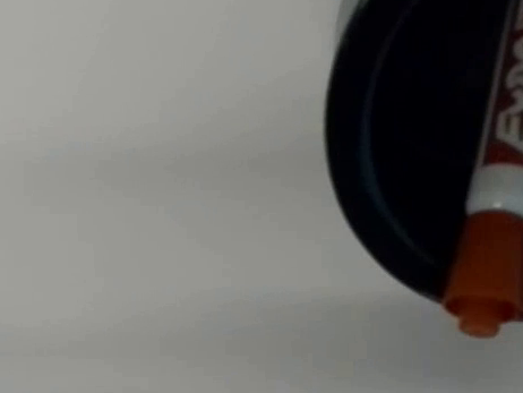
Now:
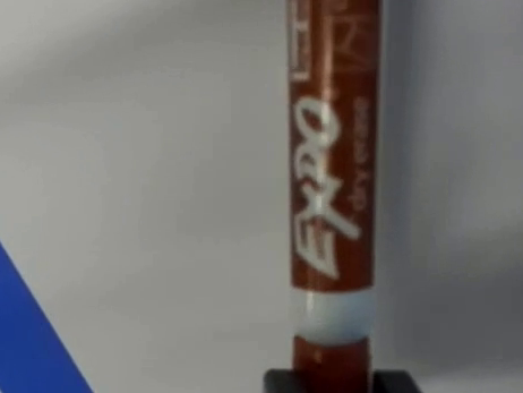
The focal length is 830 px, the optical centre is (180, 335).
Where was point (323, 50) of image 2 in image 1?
out of view
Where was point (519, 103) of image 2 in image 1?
out of view
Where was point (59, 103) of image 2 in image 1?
out of view
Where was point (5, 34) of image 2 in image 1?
out of view
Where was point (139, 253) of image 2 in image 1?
out of view
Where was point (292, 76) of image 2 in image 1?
out of view
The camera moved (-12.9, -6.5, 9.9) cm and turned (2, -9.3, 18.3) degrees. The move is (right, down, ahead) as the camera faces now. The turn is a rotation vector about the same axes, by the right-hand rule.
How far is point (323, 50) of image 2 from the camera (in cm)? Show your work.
In image 1: out of view, so can't triangulate
Estimated depth ≈ 14.4 cm
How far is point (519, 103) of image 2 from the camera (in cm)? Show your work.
In image 1: out of view, so can't triangulate
Estimated depth ≈ 17.0 cm
